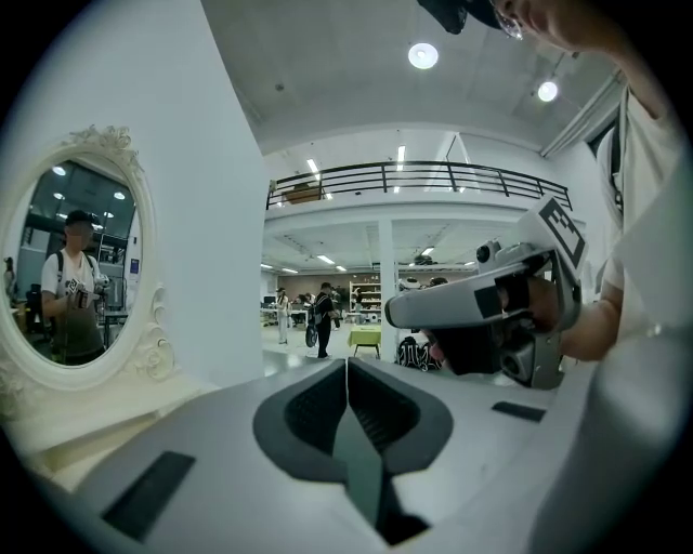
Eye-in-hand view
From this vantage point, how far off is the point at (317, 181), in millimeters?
Its depth is about 3204 mm.
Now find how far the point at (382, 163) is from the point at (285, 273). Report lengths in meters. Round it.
That's roughly 4.73 m.
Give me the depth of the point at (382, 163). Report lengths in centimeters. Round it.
The camera is 295 cm from the point at (382, 163).
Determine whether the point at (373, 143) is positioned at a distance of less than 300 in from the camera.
Yes.
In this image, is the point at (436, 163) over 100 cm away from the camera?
Yes.
